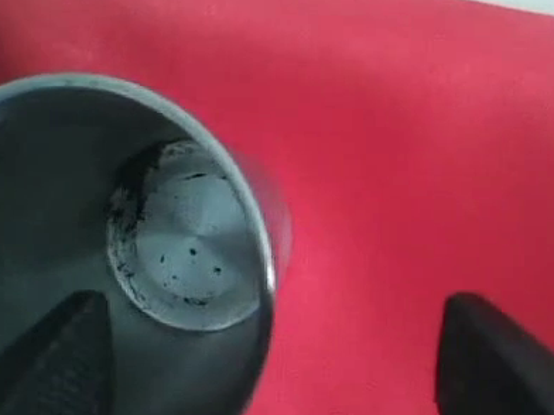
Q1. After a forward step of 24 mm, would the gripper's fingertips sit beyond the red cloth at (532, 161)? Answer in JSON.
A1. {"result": false}

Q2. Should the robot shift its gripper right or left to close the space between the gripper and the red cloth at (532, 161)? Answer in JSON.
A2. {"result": "right"}

